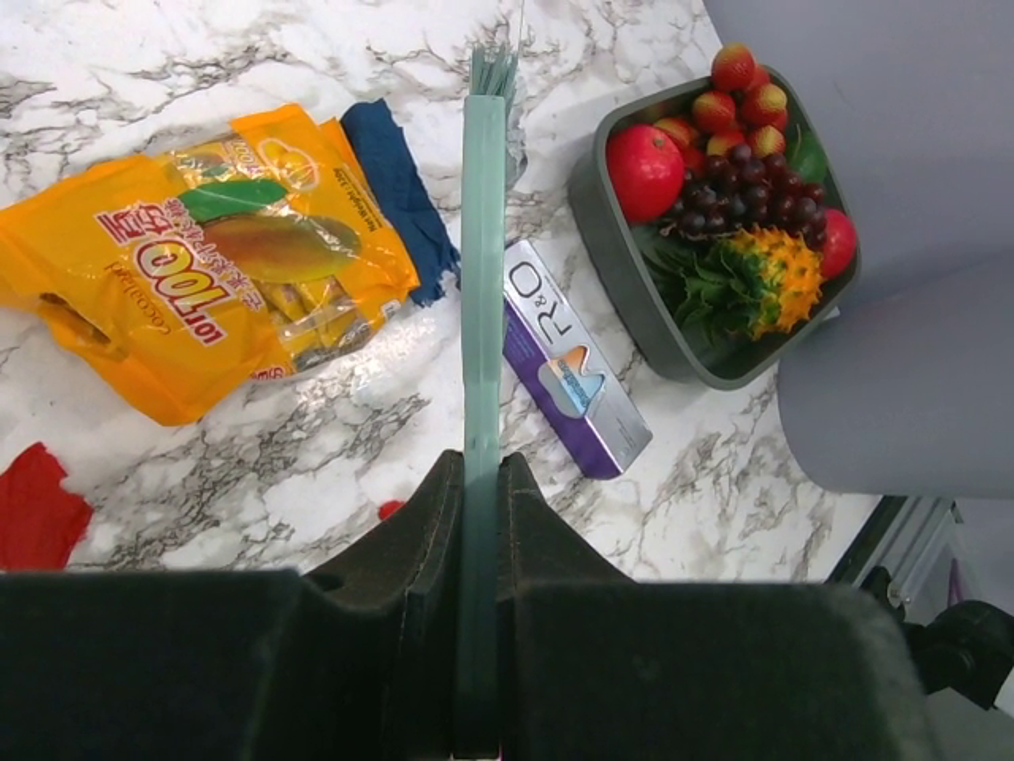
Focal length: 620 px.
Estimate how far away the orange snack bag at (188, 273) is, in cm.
31.4
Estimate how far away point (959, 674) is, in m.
0.545
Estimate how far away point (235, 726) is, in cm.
3.0
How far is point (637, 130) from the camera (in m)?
0.509
